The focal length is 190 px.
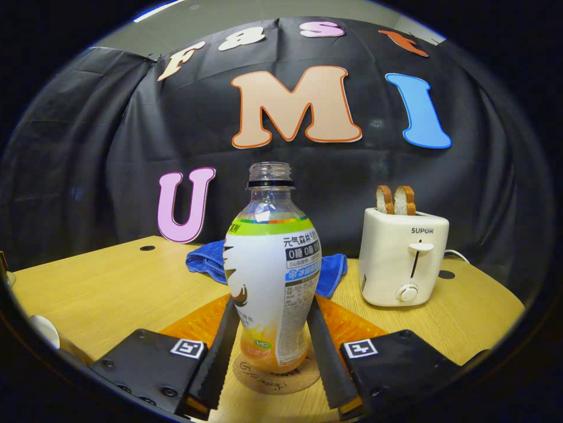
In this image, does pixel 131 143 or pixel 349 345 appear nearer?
pixel 349 345

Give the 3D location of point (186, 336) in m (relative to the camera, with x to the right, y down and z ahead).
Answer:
(-0.051, 0.076, 0.070)

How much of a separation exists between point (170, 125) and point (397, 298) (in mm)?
867

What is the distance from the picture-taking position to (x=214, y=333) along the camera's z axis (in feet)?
0.257

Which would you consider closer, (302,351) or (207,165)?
(302,351)

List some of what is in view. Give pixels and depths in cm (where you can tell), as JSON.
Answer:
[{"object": "white toaster", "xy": [404, 255], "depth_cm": 20.2}, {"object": "round coaster", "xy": [274, 378]}, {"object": "uncapped water bottle", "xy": [272, 275]}, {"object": "teacup", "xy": [43, 331]}]

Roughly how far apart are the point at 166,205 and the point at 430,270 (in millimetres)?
762

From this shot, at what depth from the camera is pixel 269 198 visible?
4.01 inches

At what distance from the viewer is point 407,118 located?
0.357 m

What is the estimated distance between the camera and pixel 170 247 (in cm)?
54.4

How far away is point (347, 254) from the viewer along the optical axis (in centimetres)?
46.9

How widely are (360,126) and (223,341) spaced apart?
0.523 m

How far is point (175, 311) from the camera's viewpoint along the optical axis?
21.8 centimetres

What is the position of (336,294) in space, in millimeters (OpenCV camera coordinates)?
(100, 165, 294)

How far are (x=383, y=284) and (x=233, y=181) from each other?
1.650 feet

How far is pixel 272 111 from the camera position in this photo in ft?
1.535

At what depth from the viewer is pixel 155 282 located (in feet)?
0.993

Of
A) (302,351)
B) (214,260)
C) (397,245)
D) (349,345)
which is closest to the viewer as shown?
(349,345)
